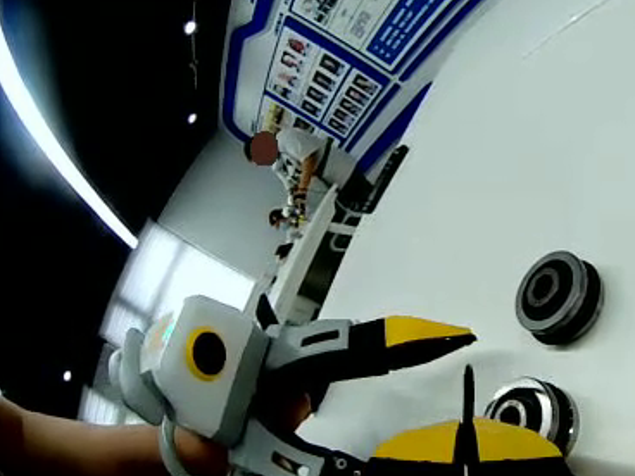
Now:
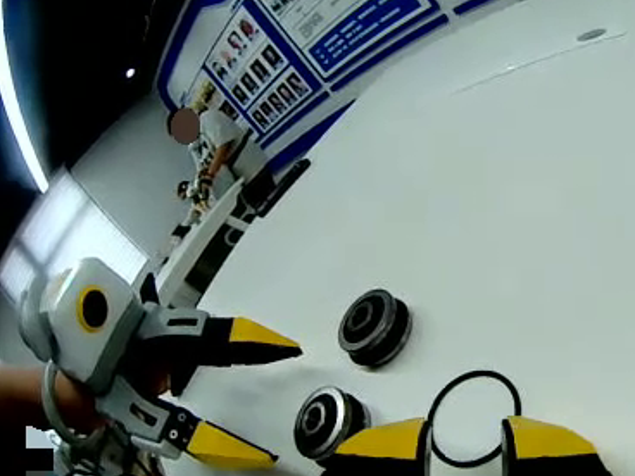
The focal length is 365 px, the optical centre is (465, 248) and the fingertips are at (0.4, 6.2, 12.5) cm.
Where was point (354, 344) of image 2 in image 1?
[542, 321]
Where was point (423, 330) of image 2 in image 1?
[619, 292]
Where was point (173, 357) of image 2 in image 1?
[315, 381]
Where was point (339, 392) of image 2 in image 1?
[537, 382]
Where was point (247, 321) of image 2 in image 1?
[402, 318]
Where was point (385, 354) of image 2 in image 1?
[580, 327]
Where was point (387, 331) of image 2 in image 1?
[582, 301]
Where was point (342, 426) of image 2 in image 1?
[551, 424]
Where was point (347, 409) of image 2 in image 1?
[553, 402]
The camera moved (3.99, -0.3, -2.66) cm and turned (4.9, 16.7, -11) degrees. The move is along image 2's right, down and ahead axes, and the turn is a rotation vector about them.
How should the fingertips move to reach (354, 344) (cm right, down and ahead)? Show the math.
In image 1: (542, 321)
Lens distortion: too large to triangulate
Depth ~ 18.2 cm
Right of the camera ~ -5.9 cm
Down from the camera ~ 5.1 cm
From the fingertips = (right, down, depth) - fingertips = (-5.9, 5.1, 18.2) - (0.4, 6.2, 12.5) = (-6.3, -1.1, 5.7) cm
Between the fingers? no
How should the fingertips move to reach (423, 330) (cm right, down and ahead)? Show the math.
In image 1: (619, 292)
Lens distortion: too large to triangulate
Depth ~ 19.0 cm
Right of the camera = (x - centre x) * depth / focal length = (423 - 465) * 19.0 / 365 = -2.2 cm
Down from the camera = (y - centre y) * depth / focal length = (330 - 248) * 19.0 / 365 = 4.3 cm
From the fingertips = (right, down, depth) - fingertips = (-2.2, 4.3, 19.0) - (0.4, 6.2, 12.5) = (-2.6, -1.9, 6.5) cm
Between the fingers? no
